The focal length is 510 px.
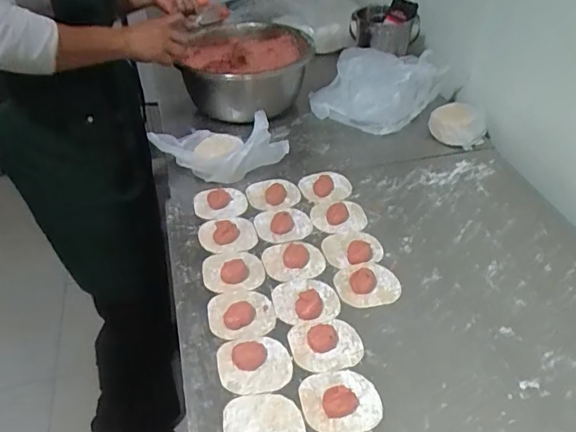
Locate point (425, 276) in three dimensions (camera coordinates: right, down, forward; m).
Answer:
(0.190, 0.085, 0.712)

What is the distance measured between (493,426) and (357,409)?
14.3 centimetres

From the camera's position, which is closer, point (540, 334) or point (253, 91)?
point (540, 334)

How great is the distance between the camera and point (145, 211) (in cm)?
113.4

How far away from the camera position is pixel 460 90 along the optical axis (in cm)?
109.7

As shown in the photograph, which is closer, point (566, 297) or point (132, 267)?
point (566, 297)

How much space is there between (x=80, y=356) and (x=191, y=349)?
102.7 centimetres

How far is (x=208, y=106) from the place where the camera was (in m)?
1.008

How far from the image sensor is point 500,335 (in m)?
0.640

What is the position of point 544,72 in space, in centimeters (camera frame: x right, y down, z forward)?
(50.6, -28.3, 105.0)

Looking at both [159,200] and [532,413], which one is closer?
[532,413]

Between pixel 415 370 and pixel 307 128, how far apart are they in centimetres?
55.5

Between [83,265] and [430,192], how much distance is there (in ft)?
2.687

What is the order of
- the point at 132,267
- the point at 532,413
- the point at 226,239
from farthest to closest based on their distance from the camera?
1. the point at 132,267
2. the point at 226,239
3. the point at 532,413

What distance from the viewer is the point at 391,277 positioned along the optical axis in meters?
0.714

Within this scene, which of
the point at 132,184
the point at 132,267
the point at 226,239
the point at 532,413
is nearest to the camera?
the point at 532,413

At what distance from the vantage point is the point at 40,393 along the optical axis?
1.473m

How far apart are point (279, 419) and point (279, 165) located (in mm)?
495

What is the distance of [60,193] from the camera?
1078mm

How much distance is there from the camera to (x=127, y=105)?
911mm

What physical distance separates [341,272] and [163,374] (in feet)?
2.706

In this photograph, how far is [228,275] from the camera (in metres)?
0.698

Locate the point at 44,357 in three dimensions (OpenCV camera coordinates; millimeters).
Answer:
(-762, 443, 1533)
